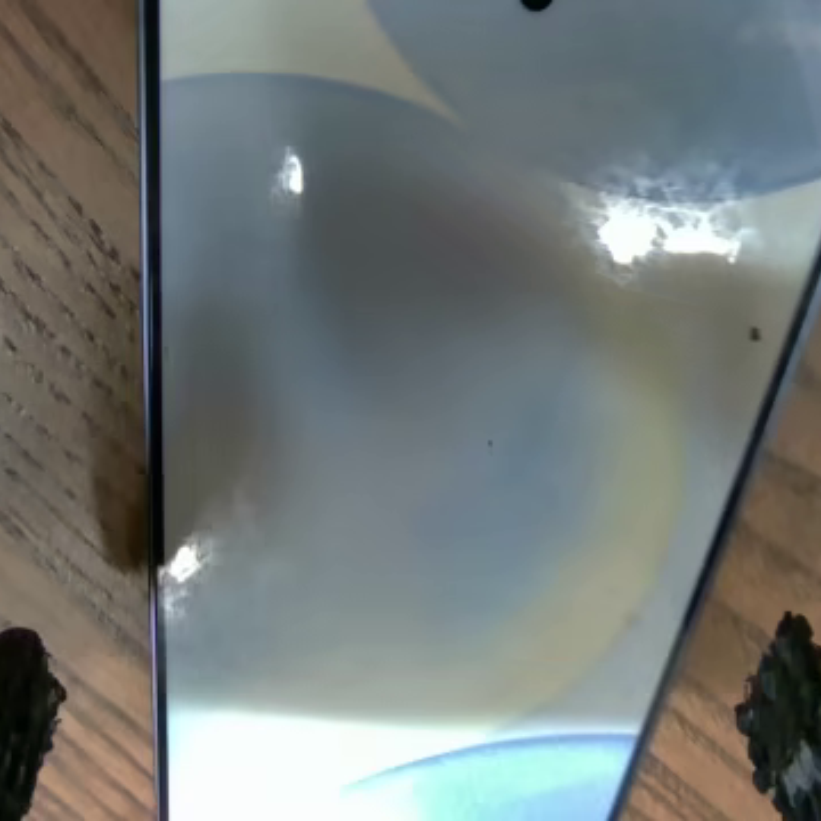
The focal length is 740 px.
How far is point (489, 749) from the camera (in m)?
0.116
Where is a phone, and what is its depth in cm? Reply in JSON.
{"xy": [500, 201], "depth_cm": 8.5}
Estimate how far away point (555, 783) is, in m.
0.119
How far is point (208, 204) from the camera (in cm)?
8.6
